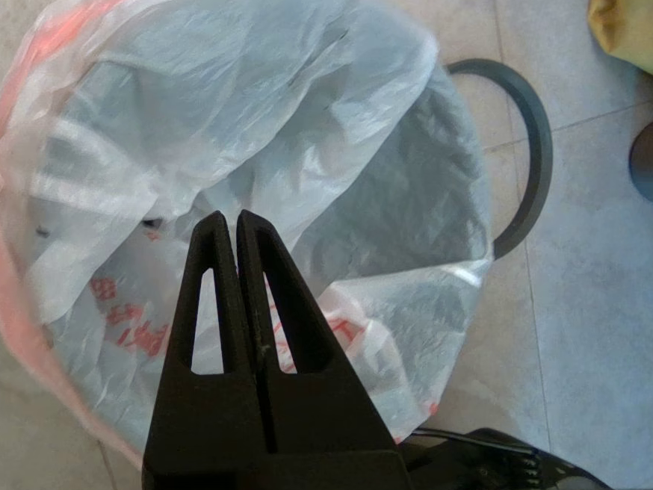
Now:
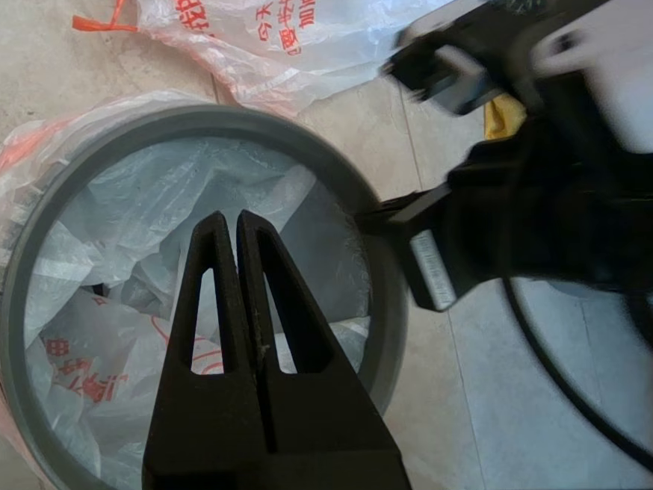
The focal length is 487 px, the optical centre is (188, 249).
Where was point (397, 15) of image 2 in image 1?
out of view
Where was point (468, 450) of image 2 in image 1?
[531, 373]
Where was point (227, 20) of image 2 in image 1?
out of view
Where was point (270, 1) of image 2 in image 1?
out of view
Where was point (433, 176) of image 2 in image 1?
[520, 70]
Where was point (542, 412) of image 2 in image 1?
[615, 333]
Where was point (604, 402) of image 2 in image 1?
out of view
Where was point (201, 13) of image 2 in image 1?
out of view
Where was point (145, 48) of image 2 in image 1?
out of view
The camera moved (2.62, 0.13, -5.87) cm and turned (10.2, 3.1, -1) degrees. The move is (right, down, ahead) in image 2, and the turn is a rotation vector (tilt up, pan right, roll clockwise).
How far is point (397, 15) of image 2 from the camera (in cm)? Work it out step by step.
In image 1: out of view, so can't triangulate
Depth ≈ 61.3 cm
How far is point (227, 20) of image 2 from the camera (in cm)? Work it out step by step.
In image 1: out of view, so can't triangulate
Depth ≈ 54.6 cm
